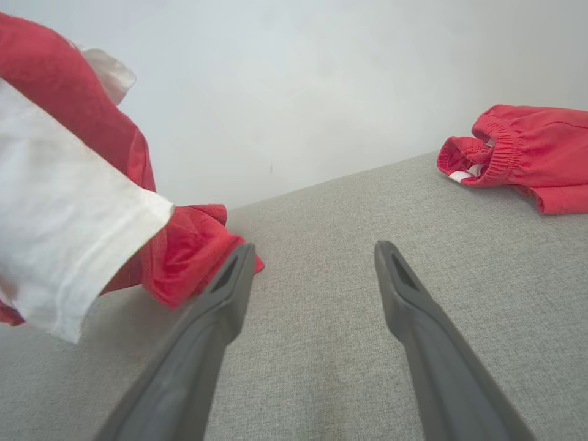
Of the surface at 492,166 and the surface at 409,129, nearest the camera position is the surface at 492,166.
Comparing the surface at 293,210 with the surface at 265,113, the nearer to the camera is the surface at 293,210.
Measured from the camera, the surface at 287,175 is 62.7 cm away.
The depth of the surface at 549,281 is 17.4 cm.
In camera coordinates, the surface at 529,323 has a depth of 15.6 cm.
